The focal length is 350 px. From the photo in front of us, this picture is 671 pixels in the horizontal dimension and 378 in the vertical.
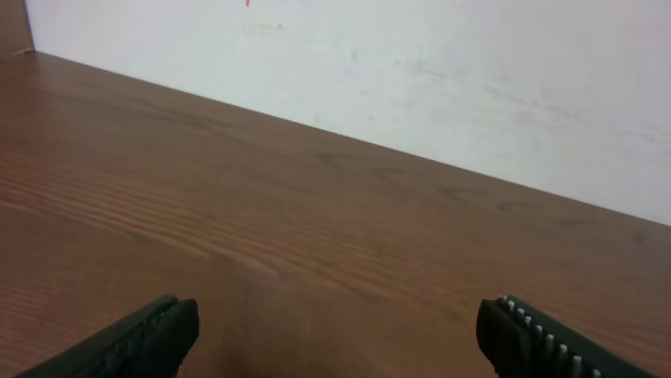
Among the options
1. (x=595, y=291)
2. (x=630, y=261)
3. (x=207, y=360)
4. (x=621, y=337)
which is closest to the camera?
(x=207, y=360)

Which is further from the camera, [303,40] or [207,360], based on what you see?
[303,40]

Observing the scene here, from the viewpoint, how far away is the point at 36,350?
0.724 ft

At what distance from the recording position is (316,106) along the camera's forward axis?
0.601 metres

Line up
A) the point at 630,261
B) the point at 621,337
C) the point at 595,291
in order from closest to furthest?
the point at 621,337, the point at 595,291, the point at 630,261

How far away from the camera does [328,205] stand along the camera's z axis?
1.414ft

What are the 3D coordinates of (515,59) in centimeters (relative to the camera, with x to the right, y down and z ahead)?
(27.5, -19.8, 52.9)

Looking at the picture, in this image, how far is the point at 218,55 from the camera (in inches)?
22.70

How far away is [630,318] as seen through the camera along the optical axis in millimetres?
390

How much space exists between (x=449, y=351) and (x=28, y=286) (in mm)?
329

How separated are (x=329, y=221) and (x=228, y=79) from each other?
1.112 feet

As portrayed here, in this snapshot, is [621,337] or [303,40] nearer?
[621,337]

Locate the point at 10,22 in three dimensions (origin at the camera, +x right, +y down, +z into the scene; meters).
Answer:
(-0.511, -0.262, 0.557)

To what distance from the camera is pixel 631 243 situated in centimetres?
55.1

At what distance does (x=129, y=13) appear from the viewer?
558mm

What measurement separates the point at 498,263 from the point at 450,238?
6.1 centimetres

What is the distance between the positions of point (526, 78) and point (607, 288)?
0.320 m

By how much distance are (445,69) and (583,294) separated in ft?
1.191

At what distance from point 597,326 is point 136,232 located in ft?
1.557

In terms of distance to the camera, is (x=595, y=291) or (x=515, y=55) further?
(x=515, y=55)

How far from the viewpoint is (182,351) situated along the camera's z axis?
94 millimetres

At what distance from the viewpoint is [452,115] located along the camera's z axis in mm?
584

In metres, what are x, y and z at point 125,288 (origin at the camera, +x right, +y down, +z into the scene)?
(-0.163, 0.077, 0.271)
